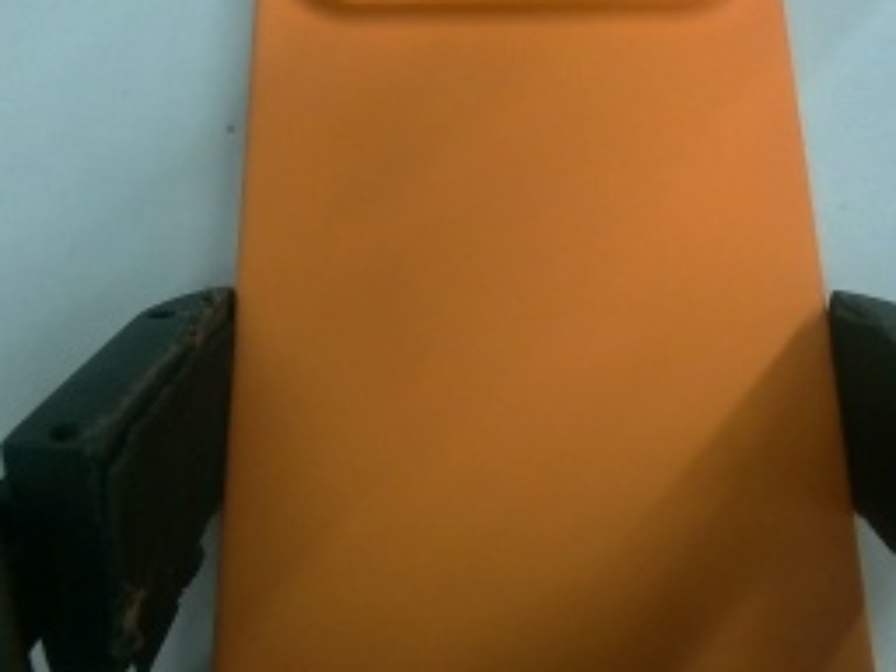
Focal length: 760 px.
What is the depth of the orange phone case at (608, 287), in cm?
8.8
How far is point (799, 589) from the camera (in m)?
0.080
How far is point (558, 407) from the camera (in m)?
0.083
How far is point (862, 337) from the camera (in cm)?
8.1
